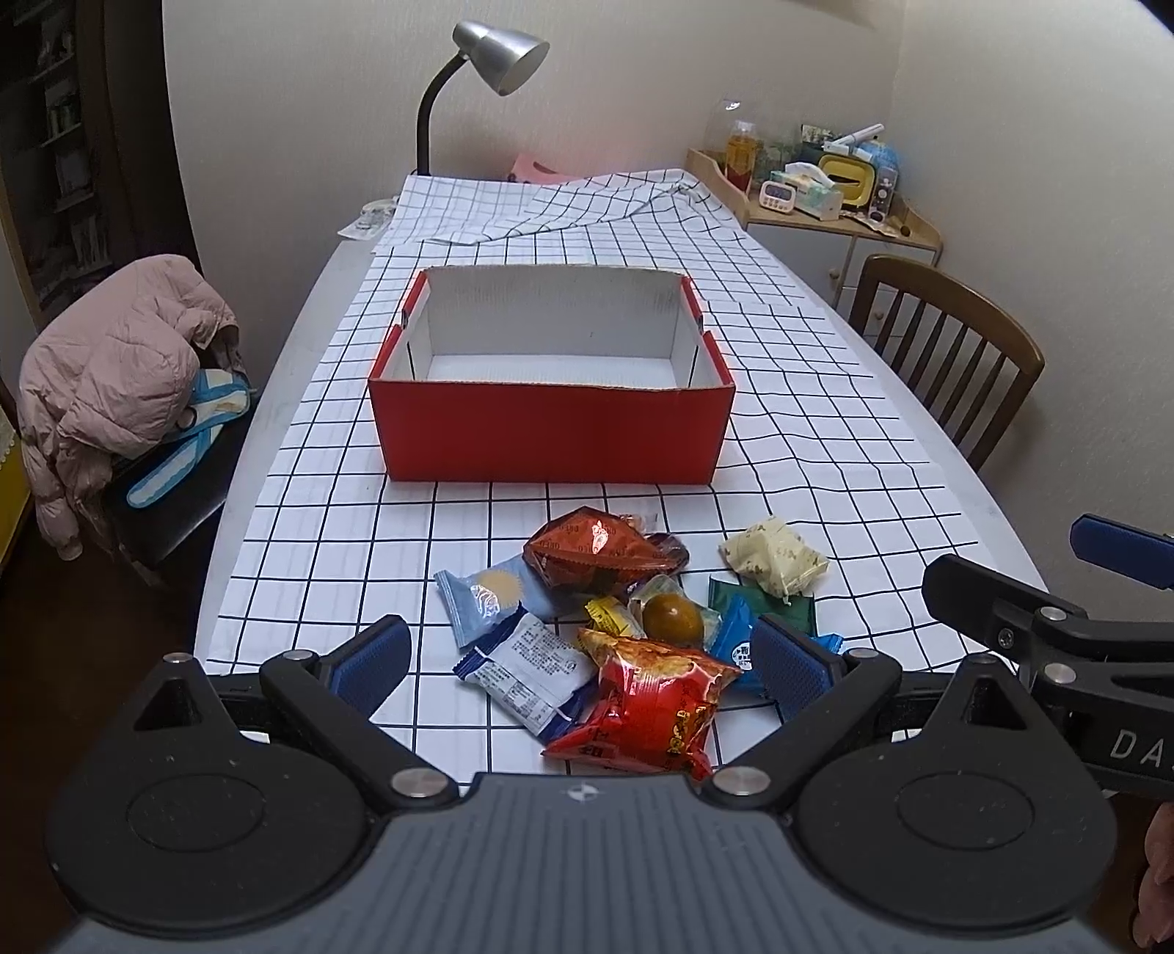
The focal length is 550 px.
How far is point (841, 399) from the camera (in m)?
0.594
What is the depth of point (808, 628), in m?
0.372
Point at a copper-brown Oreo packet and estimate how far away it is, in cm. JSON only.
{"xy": [588, 551], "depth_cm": 32.7}
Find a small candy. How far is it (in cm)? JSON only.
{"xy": [650, 720], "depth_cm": 27.3}
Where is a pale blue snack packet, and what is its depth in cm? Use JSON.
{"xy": [478, 601], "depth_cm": 36.7}
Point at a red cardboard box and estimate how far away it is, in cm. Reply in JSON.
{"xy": [523, 405], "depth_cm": 40.6}
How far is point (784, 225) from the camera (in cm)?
102.0
